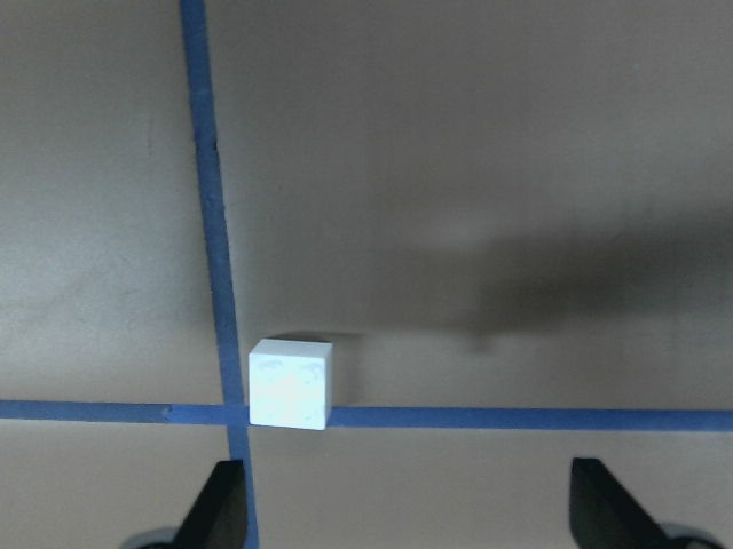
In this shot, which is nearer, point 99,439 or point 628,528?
point 628,528

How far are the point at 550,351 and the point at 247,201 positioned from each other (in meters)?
0.140

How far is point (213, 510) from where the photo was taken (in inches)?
4.65

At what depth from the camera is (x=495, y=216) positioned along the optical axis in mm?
211

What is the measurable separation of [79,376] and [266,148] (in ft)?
0.453

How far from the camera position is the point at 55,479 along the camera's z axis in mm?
257

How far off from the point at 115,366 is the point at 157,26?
0.147 metres

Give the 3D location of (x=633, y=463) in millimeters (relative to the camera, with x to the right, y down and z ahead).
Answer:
(112, 81, 226)

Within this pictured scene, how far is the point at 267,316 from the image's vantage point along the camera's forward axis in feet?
0.752

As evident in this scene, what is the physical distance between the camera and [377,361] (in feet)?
0.749

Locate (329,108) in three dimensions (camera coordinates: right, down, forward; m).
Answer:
(-0.017, -0.065, 0.209)

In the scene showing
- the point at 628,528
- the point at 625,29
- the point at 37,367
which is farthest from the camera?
the point at 37,367

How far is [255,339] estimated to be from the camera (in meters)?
0.232

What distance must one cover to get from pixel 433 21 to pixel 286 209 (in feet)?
0.302

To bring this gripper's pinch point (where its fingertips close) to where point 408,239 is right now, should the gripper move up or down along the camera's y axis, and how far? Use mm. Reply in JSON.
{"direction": "up", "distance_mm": 72}

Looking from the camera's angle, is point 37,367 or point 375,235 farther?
point 37,367

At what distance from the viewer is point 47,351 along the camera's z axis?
0.243 metres

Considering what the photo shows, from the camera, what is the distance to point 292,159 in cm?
21.4

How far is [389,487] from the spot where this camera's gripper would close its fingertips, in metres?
0.089

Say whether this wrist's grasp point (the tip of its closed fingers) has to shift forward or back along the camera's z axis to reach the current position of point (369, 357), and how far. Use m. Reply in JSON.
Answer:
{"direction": "forward", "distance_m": 0.068}

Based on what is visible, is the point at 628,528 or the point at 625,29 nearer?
the point at 628,528

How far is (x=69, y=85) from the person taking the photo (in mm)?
217

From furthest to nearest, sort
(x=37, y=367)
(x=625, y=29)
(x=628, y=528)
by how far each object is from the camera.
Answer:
(x=37, y=367)
(x=625, y=29)
(x=628, y=528)

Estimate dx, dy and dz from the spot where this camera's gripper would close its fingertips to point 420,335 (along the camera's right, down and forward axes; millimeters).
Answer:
(9, -32, 63)

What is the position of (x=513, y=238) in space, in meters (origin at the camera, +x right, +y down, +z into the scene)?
(0.057, -0.014, 0.211)

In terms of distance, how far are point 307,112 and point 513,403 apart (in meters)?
0.148
